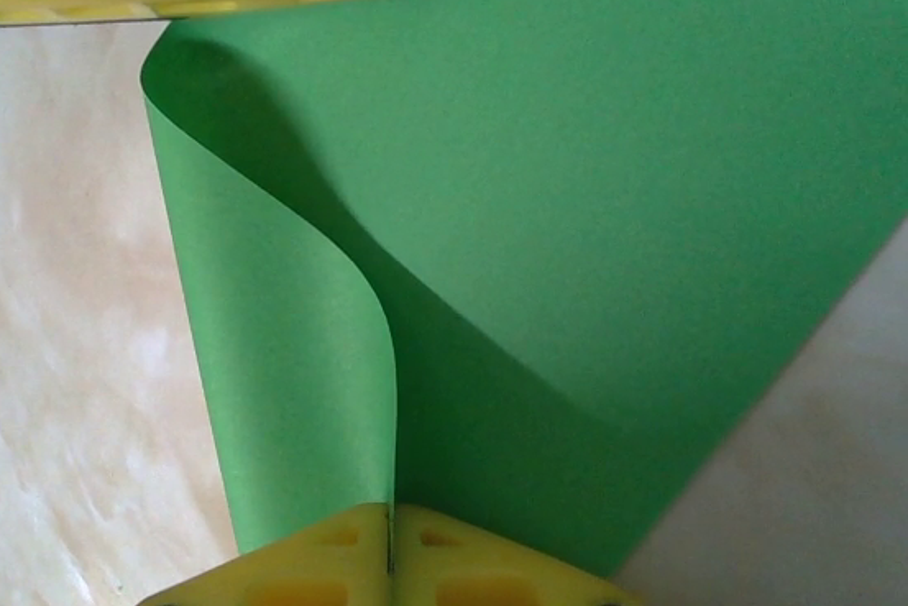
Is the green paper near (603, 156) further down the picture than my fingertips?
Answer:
No.
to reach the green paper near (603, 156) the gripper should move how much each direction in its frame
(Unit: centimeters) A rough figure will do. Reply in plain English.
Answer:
Should be 2 centimetres to the right, 6 centimetres up and 0 centimetres forward.
